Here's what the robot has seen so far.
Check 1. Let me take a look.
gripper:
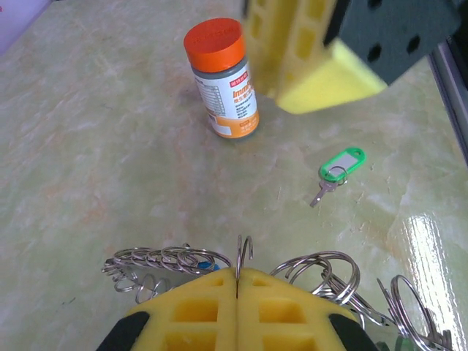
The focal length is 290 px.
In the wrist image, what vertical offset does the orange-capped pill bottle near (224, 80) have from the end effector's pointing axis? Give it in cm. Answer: 2.3 cm up.
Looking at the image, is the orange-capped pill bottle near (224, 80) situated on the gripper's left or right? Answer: Left.
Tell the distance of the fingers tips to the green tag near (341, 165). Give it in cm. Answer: 20.1 cm.
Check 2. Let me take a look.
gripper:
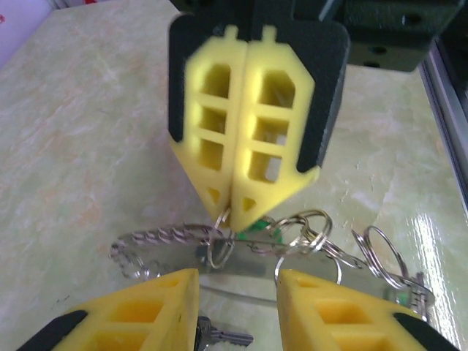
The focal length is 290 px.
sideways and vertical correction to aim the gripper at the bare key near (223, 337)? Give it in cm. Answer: 1.0 cm left and 13.3 cm down.
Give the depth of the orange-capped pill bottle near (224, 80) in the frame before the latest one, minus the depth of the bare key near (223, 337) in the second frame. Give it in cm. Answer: 3.7 cm.
